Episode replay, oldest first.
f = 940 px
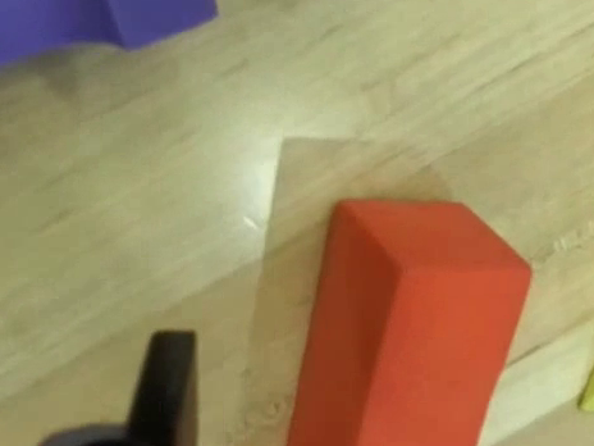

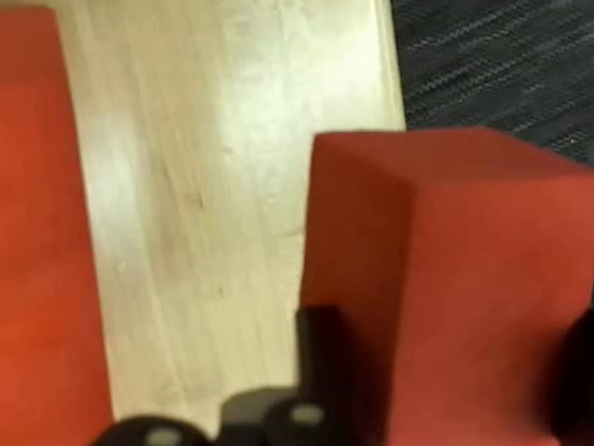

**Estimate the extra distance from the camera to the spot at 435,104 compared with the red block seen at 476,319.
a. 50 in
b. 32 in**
a. 50 in

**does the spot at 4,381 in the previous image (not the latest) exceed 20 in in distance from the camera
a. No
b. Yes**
a. No

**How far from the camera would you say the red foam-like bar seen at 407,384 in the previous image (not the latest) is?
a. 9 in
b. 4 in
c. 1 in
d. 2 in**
a. 9 in

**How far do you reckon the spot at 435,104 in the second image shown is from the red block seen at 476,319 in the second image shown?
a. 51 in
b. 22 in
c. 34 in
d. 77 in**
a. 51 in

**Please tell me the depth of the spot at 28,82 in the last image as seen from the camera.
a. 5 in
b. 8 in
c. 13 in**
b. 8 in

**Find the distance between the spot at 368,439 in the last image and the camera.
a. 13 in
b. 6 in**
b. 6 in

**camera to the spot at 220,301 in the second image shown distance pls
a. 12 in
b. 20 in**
a. 12 in

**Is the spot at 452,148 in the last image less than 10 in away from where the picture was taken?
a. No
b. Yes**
b. Yes

